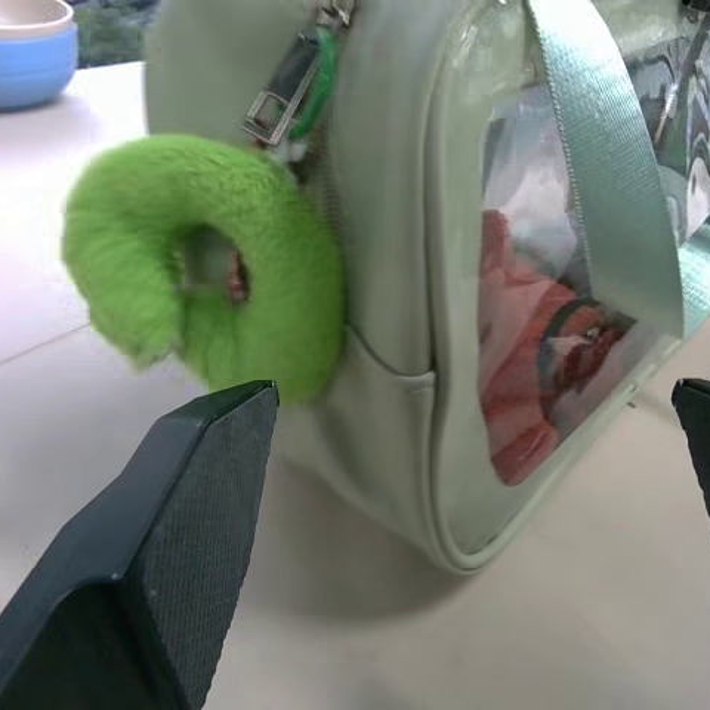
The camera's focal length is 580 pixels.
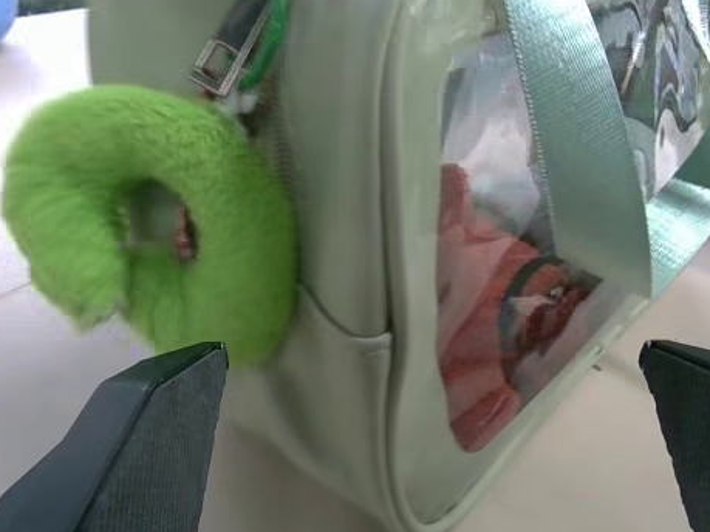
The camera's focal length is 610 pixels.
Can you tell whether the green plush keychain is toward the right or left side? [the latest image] left
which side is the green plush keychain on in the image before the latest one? left
